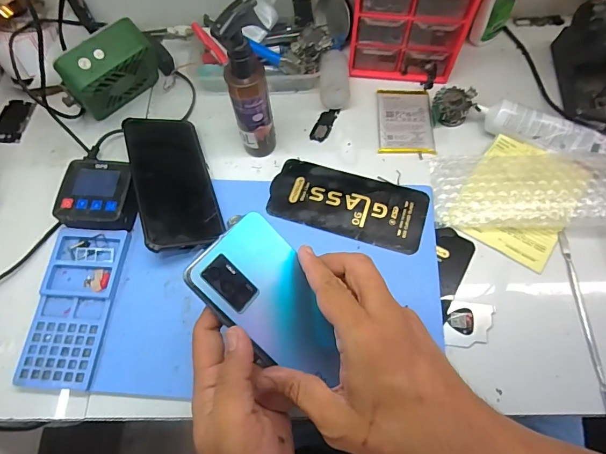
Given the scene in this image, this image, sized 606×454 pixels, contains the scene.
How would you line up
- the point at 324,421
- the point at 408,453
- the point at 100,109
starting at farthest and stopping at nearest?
the point at 100,109
the point at 324,421
the point at 408,453

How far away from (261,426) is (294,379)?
0.038 metres

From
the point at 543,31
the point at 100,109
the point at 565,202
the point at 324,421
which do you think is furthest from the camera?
the point at 543,31

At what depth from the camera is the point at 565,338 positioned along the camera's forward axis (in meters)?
0.349

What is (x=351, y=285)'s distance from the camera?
0.271 meters

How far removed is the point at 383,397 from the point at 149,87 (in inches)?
17.86

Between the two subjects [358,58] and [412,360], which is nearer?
[412,360]

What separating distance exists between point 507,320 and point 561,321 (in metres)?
0.045

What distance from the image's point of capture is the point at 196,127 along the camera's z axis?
467mm

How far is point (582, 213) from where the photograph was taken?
37.2 centimetres

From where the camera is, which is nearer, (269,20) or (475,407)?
(475,407)

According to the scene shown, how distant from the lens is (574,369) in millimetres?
337

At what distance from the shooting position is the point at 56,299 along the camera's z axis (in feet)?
1.222

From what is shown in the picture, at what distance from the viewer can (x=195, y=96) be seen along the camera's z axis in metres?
0.491

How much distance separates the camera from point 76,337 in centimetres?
35.6

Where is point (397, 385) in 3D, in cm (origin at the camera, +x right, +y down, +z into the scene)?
(5.3, 8.9, 21.7)

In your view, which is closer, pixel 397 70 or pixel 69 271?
pixel 69 271

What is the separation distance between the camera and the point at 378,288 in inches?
10.21

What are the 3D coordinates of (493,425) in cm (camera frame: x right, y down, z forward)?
(11.0, 11.5, 22.3)

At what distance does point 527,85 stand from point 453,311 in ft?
1.034

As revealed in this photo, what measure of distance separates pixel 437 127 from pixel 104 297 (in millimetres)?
402

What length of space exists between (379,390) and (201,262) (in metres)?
0.140

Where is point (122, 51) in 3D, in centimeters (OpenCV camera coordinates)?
(-19.0, -18.5, 40.7)
